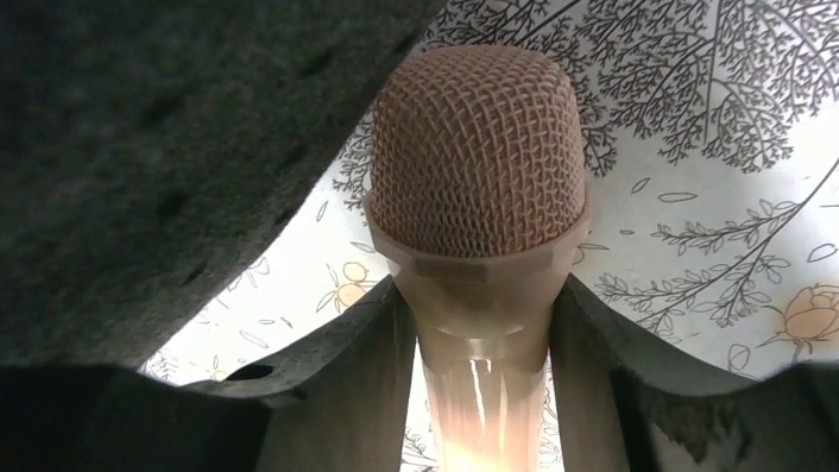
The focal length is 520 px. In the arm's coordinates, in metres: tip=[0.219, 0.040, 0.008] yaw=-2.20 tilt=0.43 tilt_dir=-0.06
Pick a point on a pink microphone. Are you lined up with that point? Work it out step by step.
Pink microphone: at (478, 203)
Going straight down, the gripper lands at: (482, 276)
Error right in the image ≈ 0.007 m
Error up in the image ≈ 0.041 m
Image right, in the arm's axes = (cos(yaw), sin(yaw)) = (cos(-2.20), sin(-2.20)) = (-0.589, -0.808)
Image up, in the arm's axes = (-sin(yaw), cos(yaw)) = (0.808, -0.589)
Move = error right × image right + error up × image up = 0.007 × (-0.589, -0.808) + 0.041 × (0.808, -0.589) = (0.029, -0.030) m
New position = tip + move = (0.219, 0.040) + (0.029, -0.030) = (0.248, 0.010) m
Length of the move = √(0.029² + (-0.030)²) = 0.042 m
Lined up (within 0.02 m)? 0.042 ≥ 0.02, so no
